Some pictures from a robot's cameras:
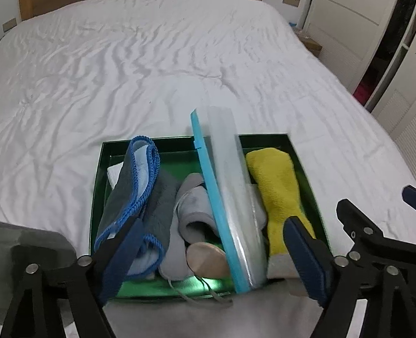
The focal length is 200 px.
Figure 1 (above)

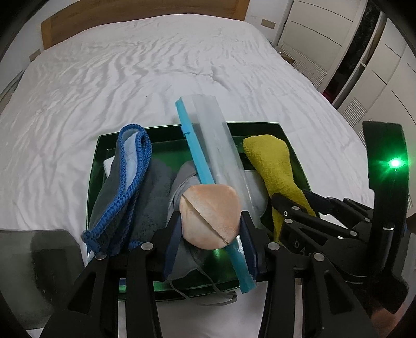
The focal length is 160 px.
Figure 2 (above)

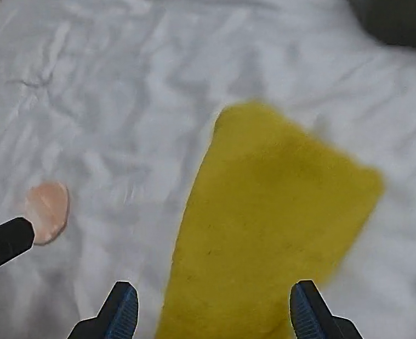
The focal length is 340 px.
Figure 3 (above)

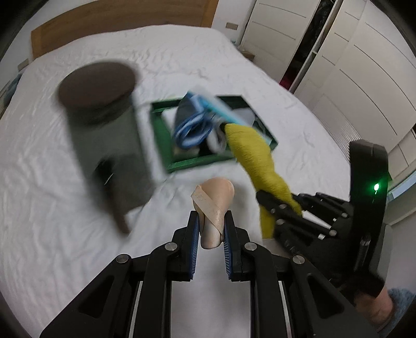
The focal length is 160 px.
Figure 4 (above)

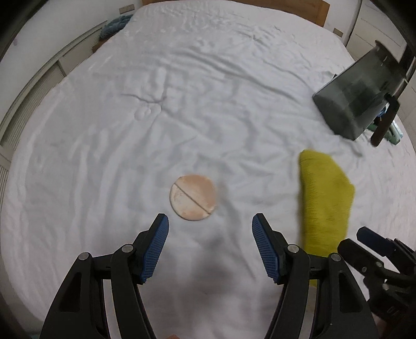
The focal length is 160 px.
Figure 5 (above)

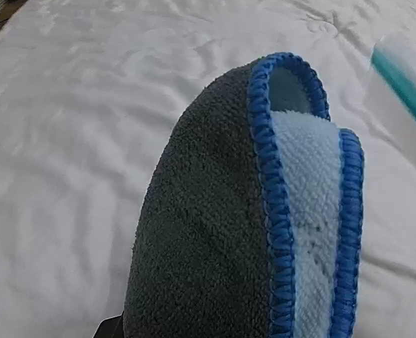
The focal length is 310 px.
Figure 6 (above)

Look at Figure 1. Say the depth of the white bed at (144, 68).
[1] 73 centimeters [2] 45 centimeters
[2]

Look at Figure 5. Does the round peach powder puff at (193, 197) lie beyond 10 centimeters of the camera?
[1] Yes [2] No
[1]

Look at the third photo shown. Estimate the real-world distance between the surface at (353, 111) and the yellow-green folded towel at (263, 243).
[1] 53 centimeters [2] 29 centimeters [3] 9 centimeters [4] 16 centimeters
[3]

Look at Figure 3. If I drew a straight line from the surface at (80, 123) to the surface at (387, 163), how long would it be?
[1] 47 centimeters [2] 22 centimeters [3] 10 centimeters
[2]

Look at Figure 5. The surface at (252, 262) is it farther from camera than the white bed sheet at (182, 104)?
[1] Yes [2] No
[2]

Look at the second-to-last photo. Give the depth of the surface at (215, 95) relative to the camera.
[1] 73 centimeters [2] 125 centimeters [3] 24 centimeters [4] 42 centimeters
[3]

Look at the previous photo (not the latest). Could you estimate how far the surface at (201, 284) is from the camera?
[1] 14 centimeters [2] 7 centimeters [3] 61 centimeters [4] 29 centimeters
[1]

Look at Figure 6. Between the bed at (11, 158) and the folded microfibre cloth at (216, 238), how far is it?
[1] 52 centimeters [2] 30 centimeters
[2]

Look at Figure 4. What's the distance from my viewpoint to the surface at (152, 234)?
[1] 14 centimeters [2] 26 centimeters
[2]

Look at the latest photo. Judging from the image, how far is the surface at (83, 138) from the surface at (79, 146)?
1 centimeter

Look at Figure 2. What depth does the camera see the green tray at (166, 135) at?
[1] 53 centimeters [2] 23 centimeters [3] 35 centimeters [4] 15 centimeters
[2]

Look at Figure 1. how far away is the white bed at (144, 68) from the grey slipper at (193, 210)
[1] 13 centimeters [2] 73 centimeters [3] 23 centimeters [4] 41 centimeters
[4]

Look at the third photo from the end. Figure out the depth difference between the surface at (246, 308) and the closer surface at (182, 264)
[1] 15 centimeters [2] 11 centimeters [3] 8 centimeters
[1]

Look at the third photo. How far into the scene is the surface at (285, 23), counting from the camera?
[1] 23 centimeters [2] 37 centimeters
[1]

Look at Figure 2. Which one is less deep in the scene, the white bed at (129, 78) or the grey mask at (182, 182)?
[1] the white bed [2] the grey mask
[2]

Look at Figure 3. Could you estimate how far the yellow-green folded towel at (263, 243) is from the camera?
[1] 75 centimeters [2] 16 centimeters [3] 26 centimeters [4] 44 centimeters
[2]

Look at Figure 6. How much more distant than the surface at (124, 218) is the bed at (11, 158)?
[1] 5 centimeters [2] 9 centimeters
[1]

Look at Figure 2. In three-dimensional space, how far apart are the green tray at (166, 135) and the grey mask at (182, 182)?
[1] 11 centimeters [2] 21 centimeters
[1]

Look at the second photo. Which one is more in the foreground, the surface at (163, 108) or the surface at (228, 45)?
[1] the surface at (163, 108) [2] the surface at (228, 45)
[1]

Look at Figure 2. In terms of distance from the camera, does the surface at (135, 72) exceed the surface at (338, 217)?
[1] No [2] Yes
[2]

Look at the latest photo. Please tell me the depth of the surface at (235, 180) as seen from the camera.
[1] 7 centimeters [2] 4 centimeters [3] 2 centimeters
[1]

